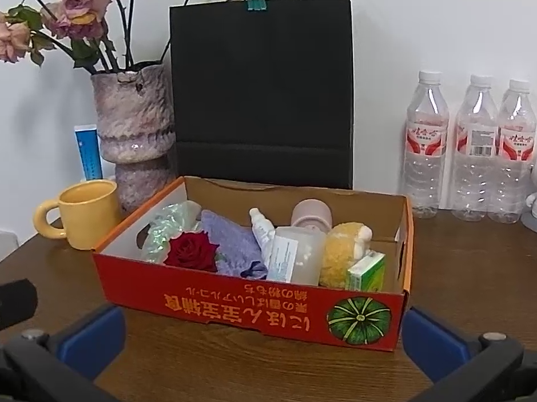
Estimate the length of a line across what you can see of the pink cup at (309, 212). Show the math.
True size ≈ 5.3 cm
Opposite edges: (292, 210), (331, 216)
Size in the image = sqrt((331 - 292)^2 + (216 - 210)^2) = 39 px
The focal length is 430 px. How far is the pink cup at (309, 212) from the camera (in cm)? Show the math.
Distance = focal length * true size / size in the image = 430 * 5.3 / 39 = 58.4 cm
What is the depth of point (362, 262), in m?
0.410
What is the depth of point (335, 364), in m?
0.378
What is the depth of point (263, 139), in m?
0.586
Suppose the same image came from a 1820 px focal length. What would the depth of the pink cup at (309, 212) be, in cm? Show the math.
Distance = focal length * true size / size in the image = 1820 * 5.3 / 39 = 247.3 cm
